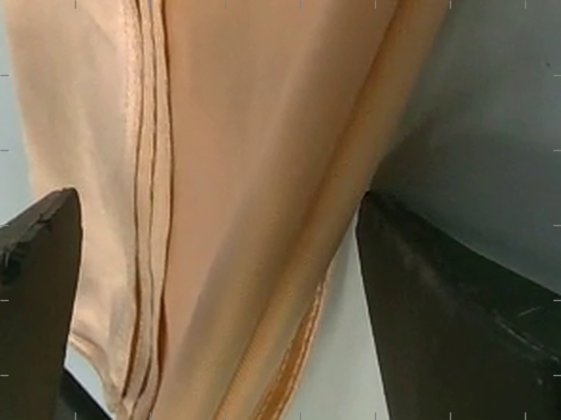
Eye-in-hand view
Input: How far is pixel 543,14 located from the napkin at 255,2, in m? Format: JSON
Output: {"result_m": 0.061}
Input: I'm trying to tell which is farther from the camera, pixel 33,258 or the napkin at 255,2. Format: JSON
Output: {"result": "napkin at 255,2"}
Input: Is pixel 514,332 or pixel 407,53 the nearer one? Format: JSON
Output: {"result": "pixel 514,332"}
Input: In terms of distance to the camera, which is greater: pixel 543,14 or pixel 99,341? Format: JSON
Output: {"result": "pixel 99,341"}
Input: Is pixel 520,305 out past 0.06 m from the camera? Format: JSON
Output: {"result": true}
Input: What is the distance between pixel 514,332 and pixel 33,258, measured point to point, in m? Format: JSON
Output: {"result_m": 0.068}
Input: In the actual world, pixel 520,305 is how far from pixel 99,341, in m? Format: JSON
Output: {"result_m": 0.227}
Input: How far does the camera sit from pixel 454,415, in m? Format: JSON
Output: {"result_m": 0.094}
